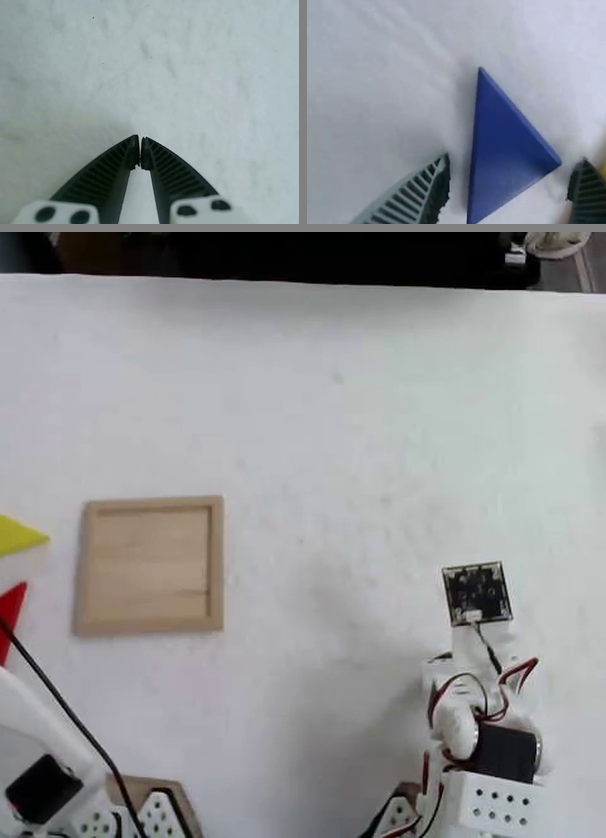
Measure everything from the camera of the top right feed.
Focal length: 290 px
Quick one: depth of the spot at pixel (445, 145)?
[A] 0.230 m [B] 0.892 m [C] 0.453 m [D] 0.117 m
[D] 0.117 m

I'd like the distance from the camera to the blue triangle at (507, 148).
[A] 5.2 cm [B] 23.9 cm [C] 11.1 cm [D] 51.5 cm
[C] 11.1 cm

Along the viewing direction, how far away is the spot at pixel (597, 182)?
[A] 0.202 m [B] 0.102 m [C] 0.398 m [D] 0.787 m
[B] 0.102 m

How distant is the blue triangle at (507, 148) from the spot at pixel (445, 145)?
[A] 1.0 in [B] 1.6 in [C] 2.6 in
[A] 1.0 in

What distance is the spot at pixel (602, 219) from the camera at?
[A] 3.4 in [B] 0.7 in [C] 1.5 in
[A] 3.4 in

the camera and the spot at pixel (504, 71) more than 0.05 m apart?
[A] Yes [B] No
[A] Yes

